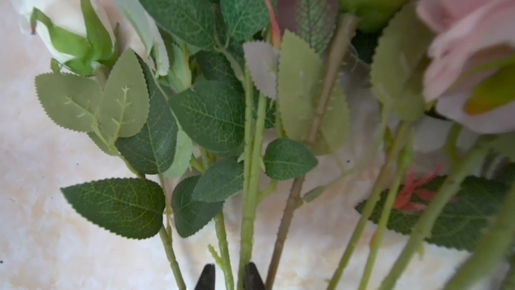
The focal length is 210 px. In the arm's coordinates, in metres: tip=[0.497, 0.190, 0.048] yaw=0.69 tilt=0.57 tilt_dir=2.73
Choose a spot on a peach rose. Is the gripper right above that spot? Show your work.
Peach rose: pixel (459, 16)
Going straight down, the gripper lands at: (242, 247)
Offset right in the picture ≈ 0.072 m
Offset up in the picture ≈ 0.084 m
Picture right, in the arm's axes = (cos(yaw), sin(yaw)) = (cos(0.69), sin(0.69)) = (0.771, 0.637)
Picture up, in the arm's axes = (-sin(yaw), cos(yaw)) = (-0.637, 0.771)
Move = offset right × picture right + offset up × picture up = 0.072 × (0.771, 0.637) + 0.084 × (-0.637, 0.771) = (0.002, 0.111) m
New position = tip + move = (0.497, 0.190) + (0.002, 0.111) = (0.499, 0.301) m
Length of the move = √(0.002² + 0.111²) = 0.111 m
Lined up (within 0.02 m)? 0.111 ≥ 0.02, so no
